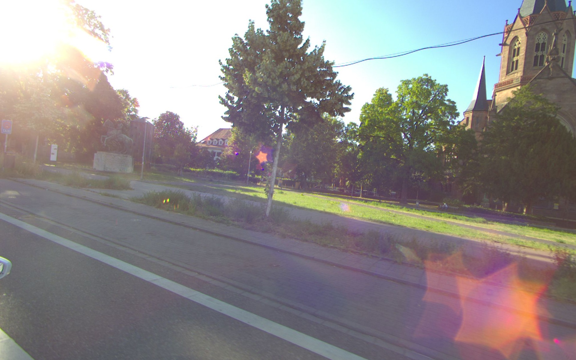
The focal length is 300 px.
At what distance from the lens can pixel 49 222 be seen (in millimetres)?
6901

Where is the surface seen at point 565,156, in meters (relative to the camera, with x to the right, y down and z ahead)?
(27.28, -3.03, 29.25)

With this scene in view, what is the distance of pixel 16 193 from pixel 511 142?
4167cm

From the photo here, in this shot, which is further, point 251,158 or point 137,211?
point 251,158

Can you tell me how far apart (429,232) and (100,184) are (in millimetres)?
14793

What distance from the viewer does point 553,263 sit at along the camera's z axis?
7.93 meters

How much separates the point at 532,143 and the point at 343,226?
33.5 m

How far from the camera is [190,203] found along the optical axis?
10.2 metres

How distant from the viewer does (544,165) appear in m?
30.0

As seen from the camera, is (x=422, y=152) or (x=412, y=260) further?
(x=422, y=152)

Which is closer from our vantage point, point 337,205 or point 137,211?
point 137,211

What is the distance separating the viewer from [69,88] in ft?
118

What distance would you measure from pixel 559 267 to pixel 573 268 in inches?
9.1

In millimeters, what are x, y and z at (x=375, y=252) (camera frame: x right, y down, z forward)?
(1940, 1394, 6662)

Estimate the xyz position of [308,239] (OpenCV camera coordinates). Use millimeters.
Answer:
(470, 1238, 7387)

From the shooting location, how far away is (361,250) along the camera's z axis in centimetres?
709

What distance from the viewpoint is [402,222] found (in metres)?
14.2

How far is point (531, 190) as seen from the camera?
31355 mm

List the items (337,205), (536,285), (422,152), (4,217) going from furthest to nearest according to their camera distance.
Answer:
1. (422,152)
2. (337,205)
3. (4,217)
4. (536,285)

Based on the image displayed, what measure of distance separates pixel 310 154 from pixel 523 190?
998 inches

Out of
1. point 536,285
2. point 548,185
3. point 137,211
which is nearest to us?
point 536,285

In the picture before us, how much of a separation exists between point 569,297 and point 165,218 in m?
9.04

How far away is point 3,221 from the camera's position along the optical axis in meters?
6.41
